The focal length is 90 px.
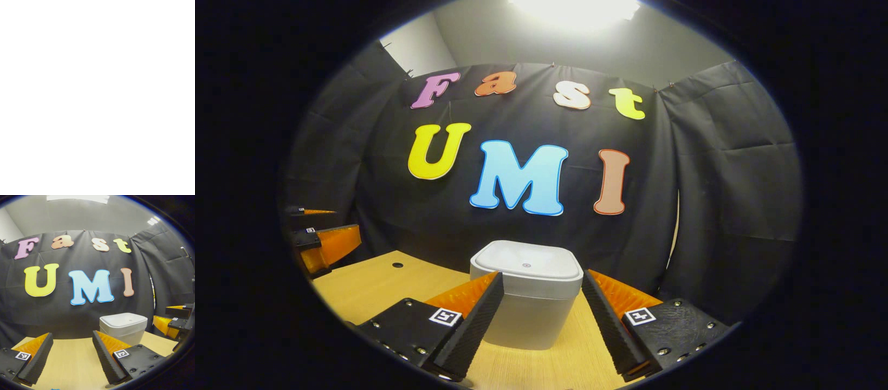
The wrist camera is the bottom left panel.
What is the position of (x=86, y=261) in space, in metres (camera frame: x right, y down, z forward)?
(-0.091, -0.324, 0.751)

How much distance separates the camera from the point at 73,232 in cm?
74.7

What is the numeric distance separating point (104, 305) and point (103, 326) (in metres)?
0.327

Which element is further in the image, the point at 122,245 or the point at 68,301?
the point at 122,245

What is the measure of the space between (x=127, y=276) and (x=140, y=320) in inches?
22.55

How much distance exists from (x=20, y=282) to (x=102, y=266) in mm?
803

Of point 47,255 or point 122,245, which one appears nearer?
point 47,255

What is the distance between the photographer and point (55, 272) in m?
0.670

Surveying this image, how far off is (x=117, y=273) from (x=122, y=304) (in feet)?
1.105

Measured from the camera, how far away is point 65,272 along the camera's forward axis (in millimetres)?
694

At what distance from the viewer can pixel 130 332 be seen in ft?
1.108

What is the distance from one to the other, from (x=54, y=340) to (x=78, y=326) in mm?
269

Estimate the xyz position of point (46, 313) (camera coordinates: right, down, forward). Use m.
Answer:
(-0.416, 0.205, 0.616)

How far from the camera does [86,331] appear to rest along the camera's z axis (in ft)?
2.338

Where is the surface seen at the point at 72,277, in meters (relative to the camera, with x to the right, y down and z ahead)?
(-0.204, -0.142, 0.690)

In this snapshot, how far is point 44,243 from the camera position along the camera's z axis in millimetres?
656

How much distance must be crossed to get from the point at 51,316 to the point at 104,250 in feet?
2.898

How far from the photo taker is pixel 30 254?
60.4 centimetres

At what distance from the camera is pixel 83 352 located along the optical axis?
1.544 feet

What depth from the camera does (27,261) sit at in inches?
23.44

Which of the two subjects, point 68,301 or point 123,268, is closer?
point 68,301
